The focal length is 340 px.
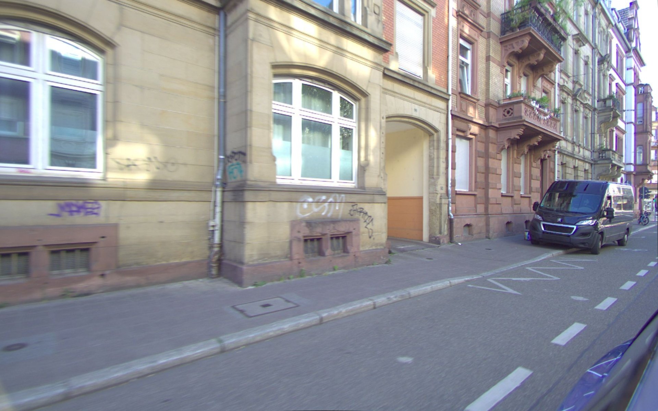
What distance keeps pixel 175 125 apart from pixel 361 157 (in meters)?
4.03

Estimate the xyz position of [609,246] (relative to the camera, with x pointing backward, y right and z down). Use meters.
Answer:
(-12.95, 10.84, 1.64)

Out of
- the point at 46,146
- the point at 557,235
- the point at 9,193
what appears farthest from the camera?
the point at 557,235

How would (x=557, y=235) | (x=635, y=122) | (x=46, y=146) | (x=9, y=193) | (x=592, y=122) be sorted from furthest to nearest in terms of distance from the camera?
(x=635, y=122) → (x=592, y=122) → (x=557, y=235) → (x=46, y=146) → (x=9, y=193)

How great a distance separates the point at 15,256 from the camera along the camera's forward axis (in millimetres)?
4738

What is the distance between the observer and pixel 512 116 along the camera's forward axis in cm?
1384

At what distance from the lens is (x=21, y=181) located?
4.69 metres

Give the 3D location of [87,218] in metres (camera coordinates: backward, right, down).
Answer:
(-5.19, -3.61, 0.25)

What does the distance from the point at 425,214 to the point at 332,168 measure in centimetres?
594

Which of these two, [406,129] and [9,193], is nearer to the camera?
[9,193]

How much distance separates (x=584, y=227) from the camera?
1104cm

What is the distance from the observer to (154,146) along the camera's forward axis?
5.86m

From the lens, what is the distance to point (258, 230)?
19.6ft

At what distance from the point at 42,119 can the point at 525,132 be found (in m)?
16.9

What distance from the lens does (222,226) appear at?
653 centimetres

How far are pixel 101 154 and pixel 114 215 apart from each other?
103 centimetres

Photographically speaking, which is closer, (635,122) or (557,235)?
(557,235)

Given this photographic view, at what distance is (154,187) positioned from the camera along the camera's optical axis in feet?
19.0

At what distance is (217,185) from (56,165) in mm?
2428

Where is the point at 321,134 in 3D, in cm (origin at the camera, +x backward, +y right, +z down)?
(-780, -7, -149)

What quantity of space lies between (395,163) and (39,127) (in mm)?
10962

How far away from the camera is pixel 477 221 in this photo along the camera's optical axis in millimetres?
13342
